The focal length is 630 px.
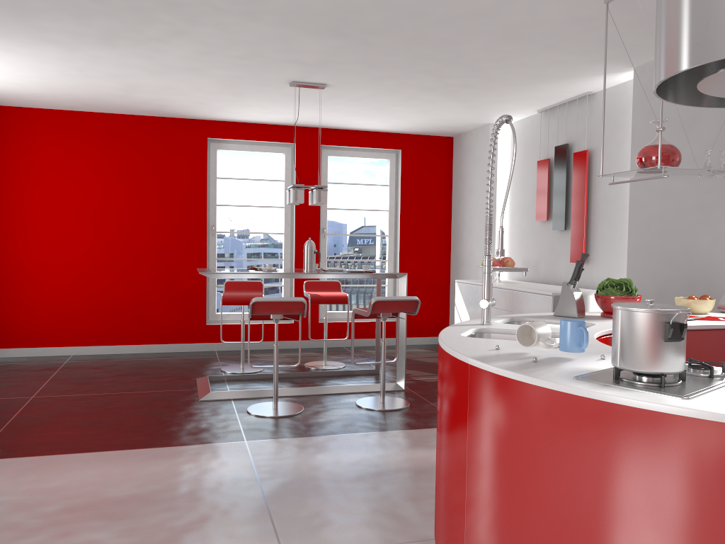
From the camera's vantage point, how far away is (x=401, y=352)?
535 centimetres

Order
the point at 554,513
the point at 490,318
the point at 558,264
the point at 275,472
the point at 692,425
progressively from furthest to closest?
the point at 558,264
the point at 275,472
the point at 490,318
the point at 554,513
the point at 692,425

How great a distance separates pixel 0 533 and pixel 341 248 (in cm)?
535

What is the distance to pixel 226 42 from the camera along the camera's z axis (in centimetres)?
430

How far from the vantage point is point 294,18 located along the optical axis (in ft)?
12.5

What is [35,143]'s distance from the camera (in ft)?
21.5

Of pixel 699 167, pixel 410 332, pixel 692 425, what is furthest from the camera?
pixel 410 332

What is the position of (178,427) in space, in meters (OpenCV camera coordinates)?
(-1.23, 1.03, 4.18)

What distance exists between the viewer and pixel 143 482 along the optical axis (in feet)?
10.6

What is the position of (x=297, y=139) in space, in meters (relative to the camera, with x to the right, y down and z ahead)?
(-0.76, -1.55, 7.31)

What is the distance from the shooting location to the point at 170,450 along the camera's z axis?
372 centimetres

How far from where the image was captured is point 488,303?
2809mm

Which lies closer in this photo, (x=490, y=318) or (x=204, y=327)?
(x=490, y=318)

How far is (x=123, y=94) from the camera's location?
5874mm

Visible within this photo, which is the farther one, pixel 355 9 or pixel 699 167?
pixel 699 167

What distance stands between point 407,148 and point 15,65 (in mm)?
4283

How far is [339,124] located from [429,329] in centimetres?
274

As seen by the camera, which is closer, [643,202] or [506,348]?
[506,348]

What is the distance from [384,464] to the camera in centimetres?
354

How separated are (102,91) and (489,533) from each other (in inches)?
210

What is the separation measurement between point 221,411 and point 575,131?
13.0ft

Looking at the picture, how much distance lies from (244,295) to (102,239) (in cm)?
195

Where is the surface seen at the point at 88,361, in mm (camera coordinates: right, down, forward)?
(-2787, 912, 6395)
